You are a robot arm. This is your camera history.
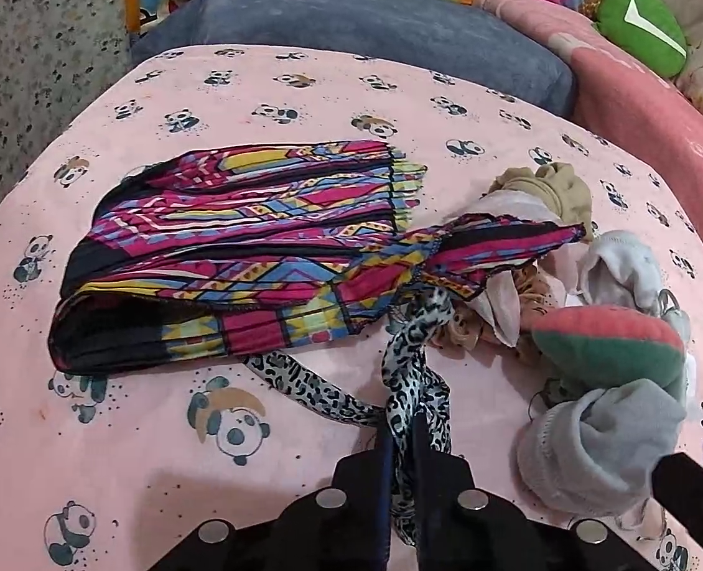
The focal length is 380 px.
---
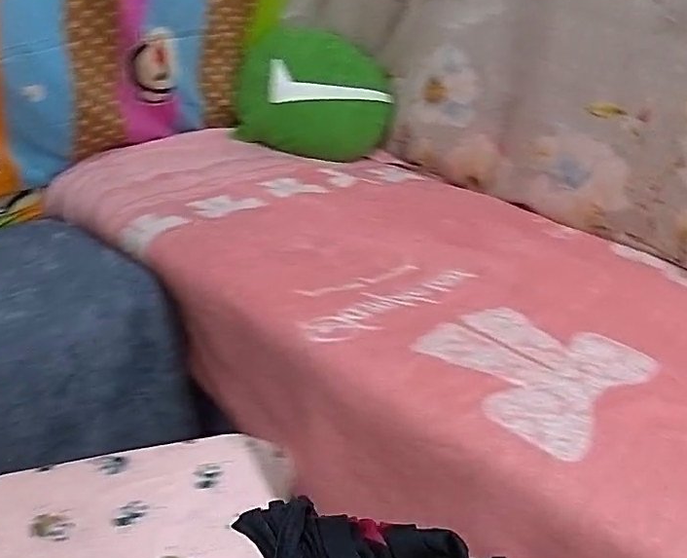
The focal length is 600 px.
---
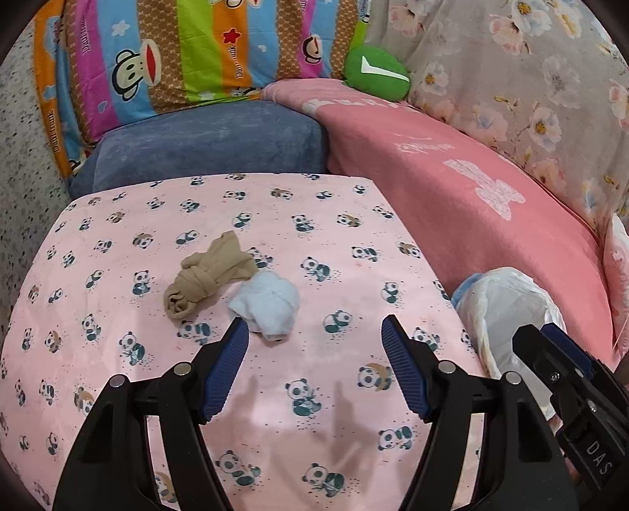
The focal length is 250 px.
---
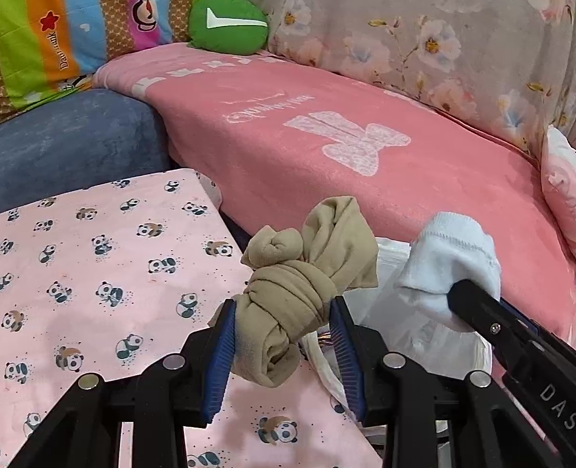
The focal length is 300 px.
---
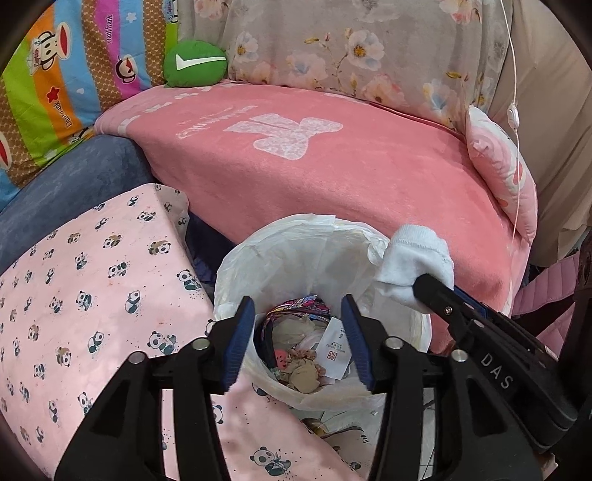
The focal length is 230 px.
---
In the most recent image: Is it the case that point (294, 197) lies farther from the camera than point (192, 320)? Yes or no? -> yes
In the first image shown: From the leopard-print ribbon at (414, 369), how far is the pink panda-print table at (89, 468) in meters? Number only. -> 0.137
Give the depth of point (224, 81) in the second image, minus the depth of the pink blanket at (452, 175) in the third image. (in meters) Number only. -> 0.802
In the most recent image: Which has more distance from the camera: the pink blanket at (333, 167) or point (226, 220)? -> point (226, 220)
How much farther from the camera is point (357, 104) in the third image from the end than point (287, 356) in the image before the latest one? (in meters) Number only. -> 0.653
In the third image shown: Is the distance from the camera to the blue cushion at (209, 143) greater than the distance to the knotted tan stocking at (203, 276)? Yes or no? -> yes
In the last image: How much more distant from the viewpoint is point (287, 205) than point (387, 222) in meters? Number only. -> 0.069
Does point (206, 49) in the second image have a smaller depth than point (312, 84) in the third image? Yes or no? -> no
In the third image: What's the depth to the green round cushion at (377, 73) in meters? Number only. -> 0.948
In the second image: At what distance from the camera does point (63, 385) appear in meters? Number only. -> 0.744
